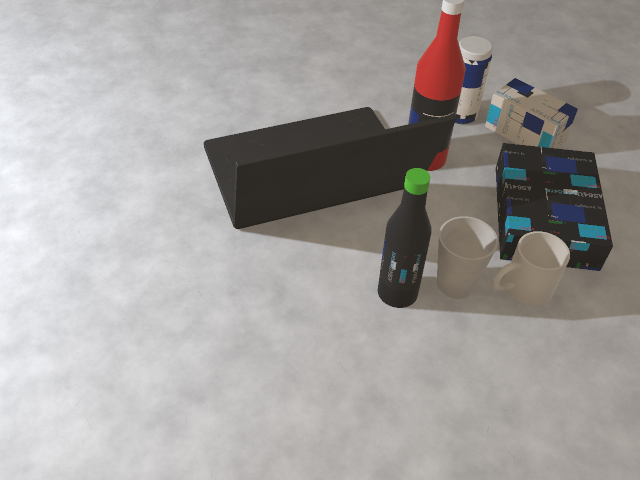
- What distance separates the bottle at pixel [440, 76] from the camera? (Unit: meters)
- About 1.034 m from the camera.
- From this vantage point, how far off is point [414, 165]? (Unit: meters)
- Roughly 1.066 m.
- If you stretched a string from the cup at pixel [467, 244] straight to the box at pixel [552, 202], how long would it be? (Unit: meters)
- My estimate is 0.168 m.
